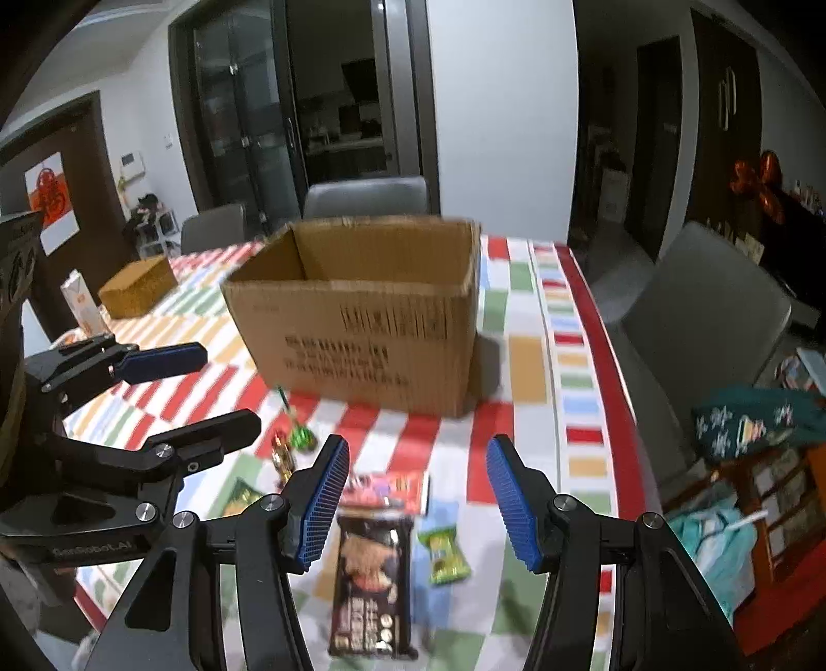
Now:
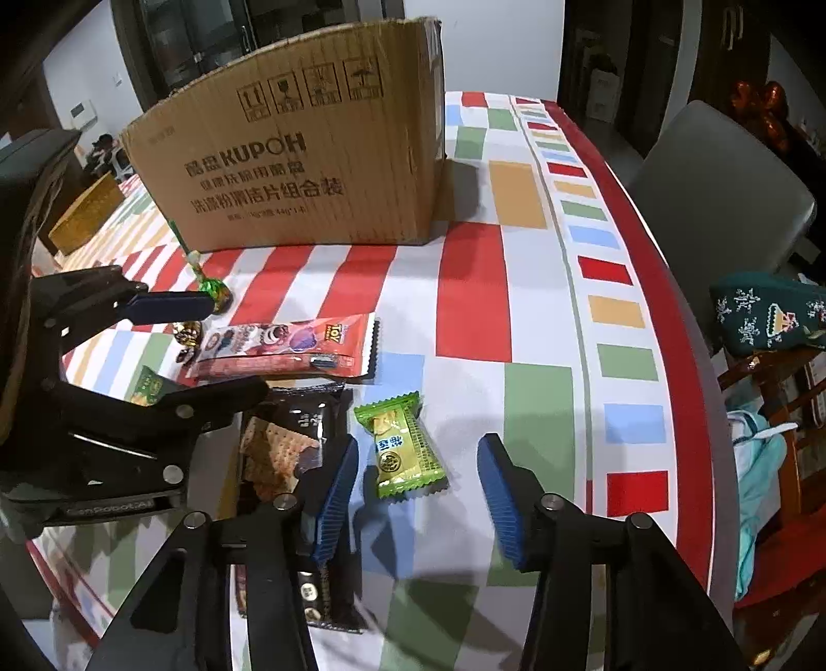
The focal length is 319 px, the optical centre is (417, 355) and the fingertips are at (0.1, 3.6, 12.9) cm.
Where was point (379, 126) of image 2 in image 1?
[441, 356]
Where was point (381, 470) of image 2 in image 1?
[434, 570]
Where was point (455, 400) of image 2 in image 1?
[478, 530]
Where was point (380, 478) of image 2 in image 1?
[433, 574]
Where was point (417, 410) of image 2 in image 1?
[455, 536]
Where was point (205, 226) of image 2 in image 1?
[292, 377]
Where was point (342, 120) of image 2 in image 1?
[416, 348]
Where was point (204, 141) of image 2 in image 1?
[305, 327]
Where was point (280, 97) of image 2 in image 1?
[374, 323]
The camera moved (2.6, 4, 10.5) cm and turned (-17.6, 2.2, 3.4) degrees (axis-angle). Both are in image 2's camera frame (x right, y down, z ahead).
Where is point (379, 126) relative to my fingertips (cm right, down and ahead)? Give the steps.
Same point in image 1: (441, 356)
Lens distortion: too large to triangulate
Depth by eye ≈ 12.8 cm
Right of the camera ≈ -1.9 cm
Down from the camera ≈ -11.4 cm
Offset = (right, down, depth) − fingertips = (-1.9, -11.4, 12.8) − (0.1, 3.6, 12.9) = (-2.0, -15.0, -0.1) cm
Between the fingers? no
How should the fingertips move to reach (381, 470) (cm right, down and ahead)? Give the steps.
Same point in image 1: (434, 570)
Lens distortion: too large to triangulate
Depth by eye ≈ 12.8 cm
Right of the camera ≈ -1.5 cm
Down from the camera ≈ 4.9 cm
Offset = (right, down, depth) − fingertips = (-1.5, 4.9, 12.8) − (0.1, 3.6, 12.9) = (-1.6, 1.3, -0.1) cm
Between the fingers? maybe
